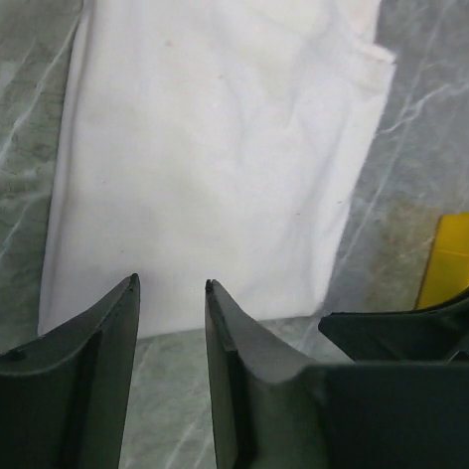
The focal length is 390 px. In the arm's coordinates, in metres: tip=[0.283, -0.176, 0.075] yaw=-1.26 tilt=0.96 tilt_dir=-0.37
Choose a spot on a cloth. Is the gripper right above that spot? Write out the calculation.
Cloth: pixel (221, 118)
Where the gripper would land: (96, 258)
Gap right in the image ~ 0.066 m
Gap up in the image ~ 0.070 m
Image right, in the arm's axes = (cos(yaw), sin(yaw)) = (cos(-1.26), sin(-1.26)) = (0.306, -0.952)
Image up, in the arm's axes = (-sin(yaw), cos(yaw)) = (0.952, 0.306)
Move = gap right * image right + gap up * image up = 0.066 * (0.306, -0.952) + 0.070 * (0.952, 0.306) = (0.087, -0.041) m
Goal = tip + move = (0.283, -0.176) + (0.087, -0.041) = (0.370, -0.217) m
Length of the move = sqrt(0.087**2 + (-0.041)**2) = 0.096 m
Lined up (within 0.02 m)? 0.096 >= 0.02, so no
